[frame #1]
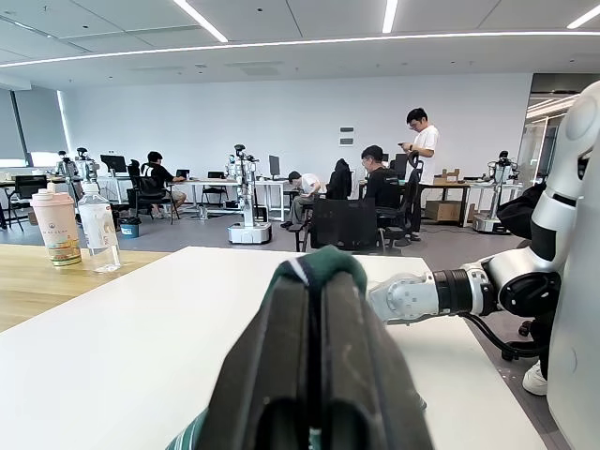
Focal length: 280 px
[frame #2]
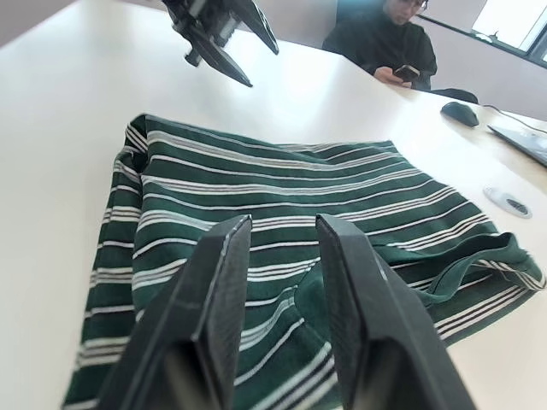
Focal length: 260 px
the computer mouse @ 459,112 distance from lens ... 26.5 inches
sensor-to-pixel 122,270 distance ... 5.8 inches
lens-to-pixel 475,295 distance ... 7.5 inches
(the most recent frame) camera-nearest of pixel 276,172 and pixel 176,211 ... Pixel 176,211
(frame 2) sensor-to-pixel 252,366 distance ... 5.0 inches
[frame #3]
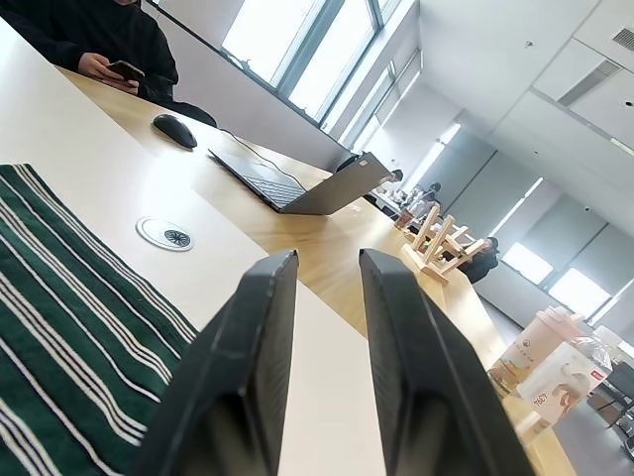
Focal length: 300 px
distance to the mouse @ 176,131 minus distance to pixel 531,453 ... 8.8 inches
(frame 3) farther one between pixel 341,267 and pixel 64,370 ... Pixel 341,267
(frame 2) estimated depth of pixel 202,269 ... 2.5 inches
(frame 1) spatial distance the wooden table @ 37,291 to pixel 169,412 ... 19.0 inches
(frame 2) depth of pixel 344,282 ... 2.5 inches
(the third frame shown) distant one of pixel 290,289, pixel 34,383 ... Pixel 34,383
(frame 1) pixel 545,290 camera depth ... 11.9 inches
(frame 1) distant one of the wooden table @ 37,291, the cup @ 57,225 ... The cup
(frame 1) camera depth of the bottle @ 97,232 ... 25.2 inches
